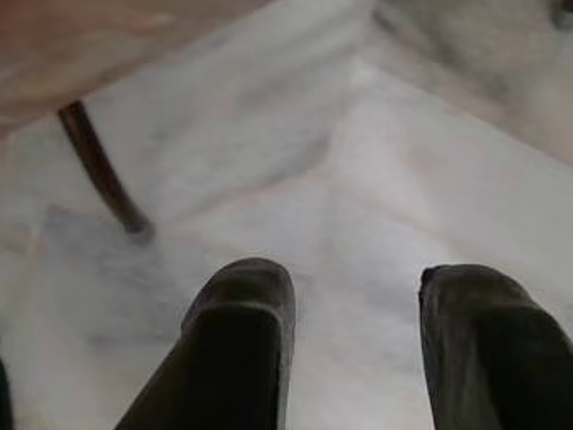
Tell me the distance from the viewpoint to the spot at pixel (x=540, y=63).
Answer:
The camera is 666 millimeters from the spot at pixel (x=540, y=63).
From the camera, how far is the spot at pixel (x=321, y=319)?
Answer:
The depth is 644 millimeters.
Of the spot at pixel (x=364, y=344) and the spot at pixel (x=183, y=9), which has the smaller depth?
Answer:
The spot at pixel (x=183, y=9) is the nearer one.
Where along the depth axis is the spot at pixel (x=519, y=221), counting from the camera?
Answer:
Estimated at 654 millimeters.
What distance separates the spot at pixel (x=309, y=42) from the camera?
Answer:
Approximately 664 millimeters.
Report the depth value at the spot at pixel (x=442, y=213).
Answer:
That's 653 millimeters.
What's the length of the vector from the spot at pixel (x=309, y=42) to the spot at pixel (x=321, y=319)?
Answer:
Straight line: 270 millimeters.
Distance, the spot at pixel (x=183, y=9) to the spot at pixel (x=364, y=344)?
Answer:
Somewhere around 397 millimeters.
